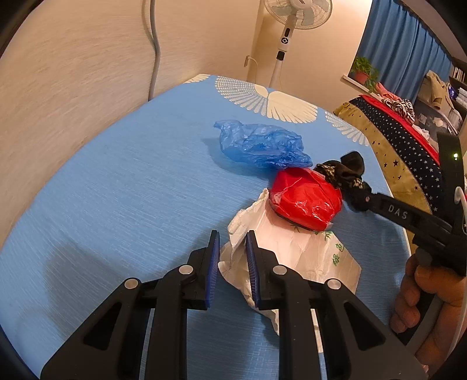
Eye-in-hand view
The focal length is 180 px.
Input: Suppose the image were accidentally flipped left-to-right. On which side of centre would the red bag at (x=306, y=202) then be, left or right?
Output: left
Input: With columns numbered from the left edge, is the column shift that would bring the red bag at (x=306, y=202) to the centre positive or negative?
Output: negative
